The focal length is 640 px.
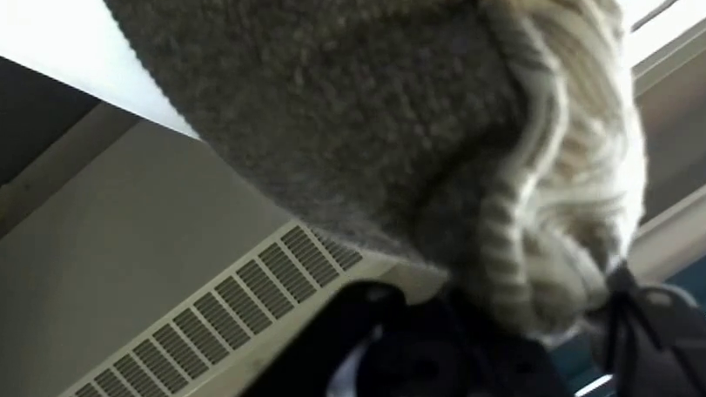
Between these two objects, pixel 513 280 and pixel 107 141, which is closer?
pixel 513 280

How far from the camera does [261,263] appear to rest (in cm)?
121.2

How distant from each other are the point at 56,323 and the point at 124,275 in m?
0.201

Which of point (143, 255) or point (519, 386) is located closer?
point (519, 386)

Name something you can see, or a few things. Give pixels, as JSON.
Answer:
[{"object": "big pillow", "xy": [320, 74]}]

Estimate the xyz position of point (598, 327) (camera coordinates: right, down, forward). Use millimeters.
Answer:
(55, 29, 136)

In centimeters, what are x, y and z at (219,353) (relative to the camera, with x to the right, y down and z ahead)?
(-25.4, 30.1, 126.9)

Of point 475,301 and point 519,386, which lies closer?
point 519,386

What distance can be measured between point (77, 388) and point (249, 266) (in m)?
0.456

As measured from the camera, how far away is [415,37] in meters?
0.116

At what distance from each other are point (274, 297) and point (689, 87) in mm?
1080

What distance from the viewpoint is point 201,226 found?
129.1 cm

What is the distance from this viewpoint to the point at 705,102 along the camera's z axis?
4.675ft

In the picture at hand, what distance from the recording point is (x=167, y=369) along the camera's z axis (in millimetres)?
1302

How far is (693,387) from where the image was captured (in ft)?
0.293

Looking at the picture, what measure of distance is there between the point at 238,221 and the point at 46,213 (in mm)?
551

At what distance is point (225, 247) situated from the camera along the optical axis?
4.102 feet

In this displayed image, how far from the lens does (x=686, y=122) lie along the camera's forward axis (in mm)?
1430
